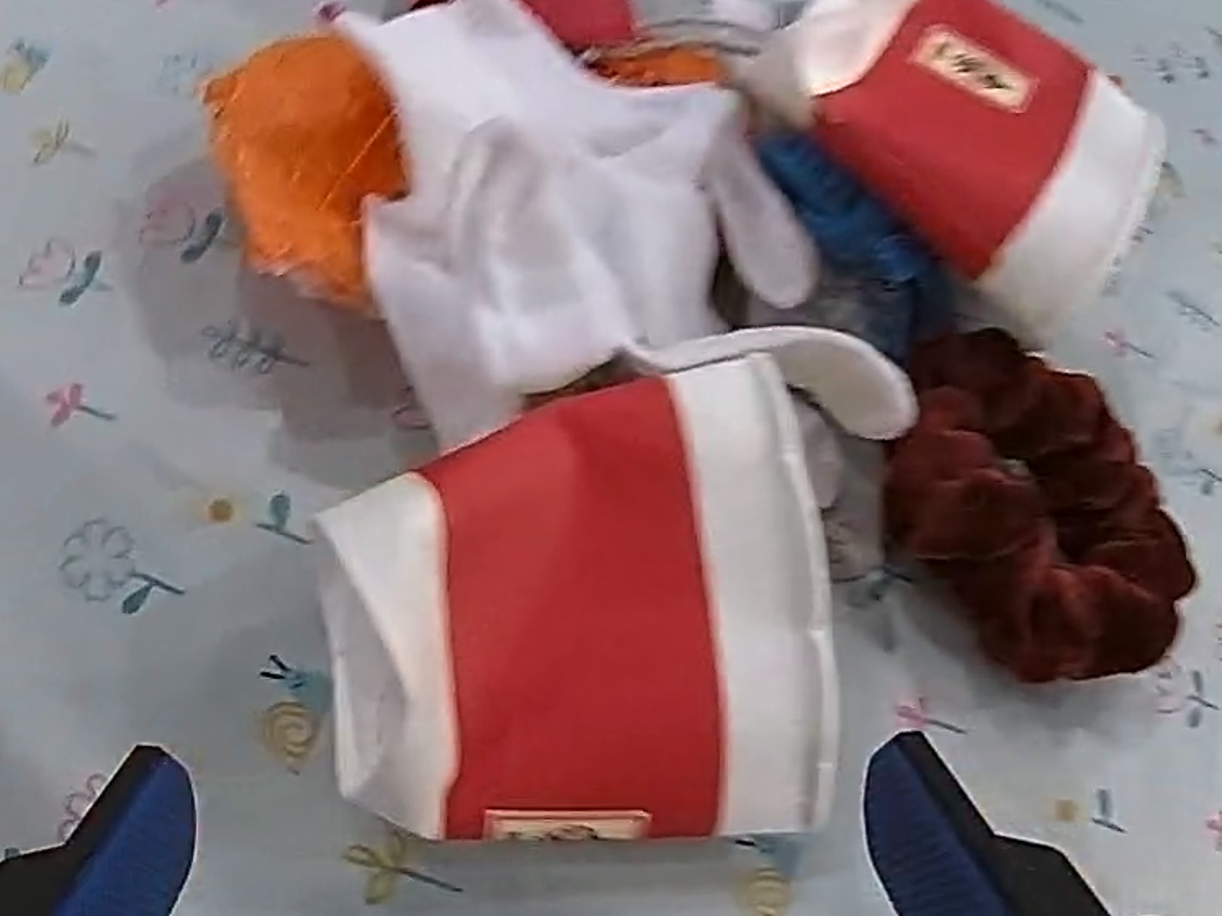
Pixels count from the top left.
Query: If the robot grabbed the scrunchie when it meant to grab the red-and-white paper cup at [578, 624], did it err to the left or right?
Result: right
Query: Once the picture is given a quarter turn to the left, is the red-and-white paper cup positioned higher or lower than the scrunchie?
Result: lower
